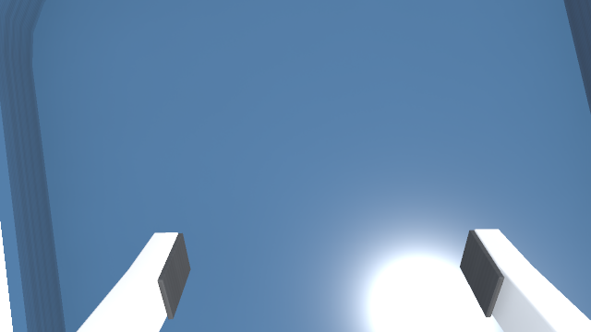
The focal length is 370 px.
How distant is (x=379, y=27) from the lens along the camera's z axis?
0.15 meters

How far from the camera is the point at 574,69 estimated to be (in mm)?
150

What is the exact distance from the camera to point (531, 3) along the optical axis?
152 millimetres

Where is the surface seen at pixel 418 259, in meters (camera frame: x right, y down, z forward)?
(0.049, 0.037, 0.146)

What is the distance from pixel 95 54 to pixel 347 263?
0.443 feet

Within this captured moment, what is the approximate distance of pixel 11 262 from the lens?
0.426ft

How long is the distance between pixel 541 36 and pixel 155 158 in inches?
6.52

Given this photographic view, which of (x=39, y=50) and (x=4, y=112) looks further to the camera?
(x=39, y=50)

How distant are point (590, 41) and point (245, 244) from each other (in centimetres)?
15.6

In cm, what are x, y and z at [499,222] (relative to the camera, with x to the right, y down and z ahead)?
(8.1, 2.2, 14.6)

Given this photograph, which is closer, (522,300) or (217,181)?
(522,300)

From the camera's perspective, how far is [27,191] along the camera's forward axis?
0.458 ft

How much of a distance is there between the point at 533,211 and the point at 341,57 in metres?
0.10

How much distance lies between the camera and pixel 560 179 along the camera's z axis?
0.15m

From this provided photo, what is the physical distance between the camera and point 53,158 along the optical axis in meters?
0.15

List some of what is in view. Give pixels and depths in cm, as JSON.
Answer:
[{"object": "tray", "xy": [292, 156], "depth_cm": 15.0}]

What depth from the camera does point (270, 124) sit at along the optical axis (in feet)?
0.49

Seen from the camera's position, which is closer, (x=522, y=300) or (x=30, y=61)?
(x=522, y=300)
